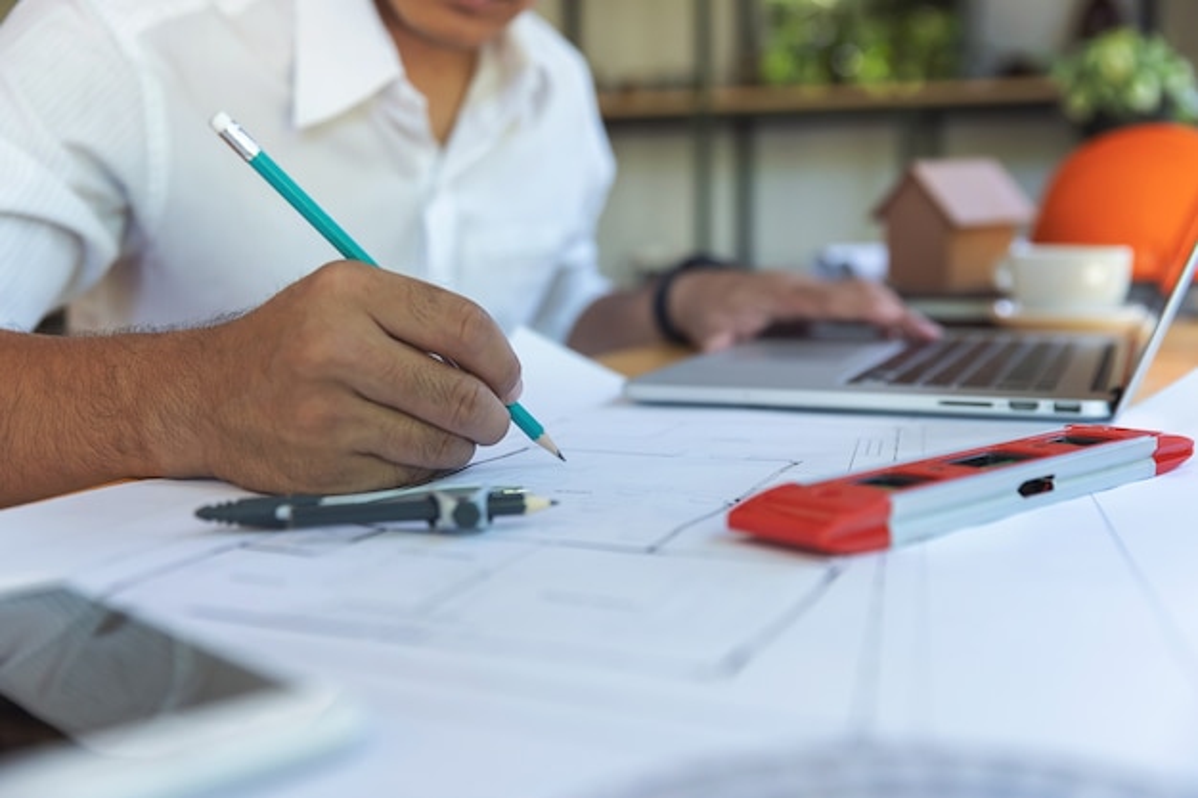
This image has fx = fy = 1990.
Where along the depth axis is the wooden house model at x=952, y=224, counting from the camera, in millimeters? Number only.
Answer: 1881
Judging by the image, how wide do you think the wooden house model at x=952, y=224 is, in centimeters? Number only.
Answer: 14.2
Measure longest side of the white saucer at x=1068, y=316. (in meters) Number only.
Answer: 0.134
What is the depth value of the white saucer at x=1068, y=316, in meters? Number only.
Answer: 1.658
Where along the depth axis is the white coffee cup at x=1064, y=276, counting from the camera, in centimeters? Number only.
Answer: 166.6
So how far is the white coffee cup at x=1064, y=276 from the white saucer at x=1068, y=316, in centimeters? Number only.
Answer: 3.5
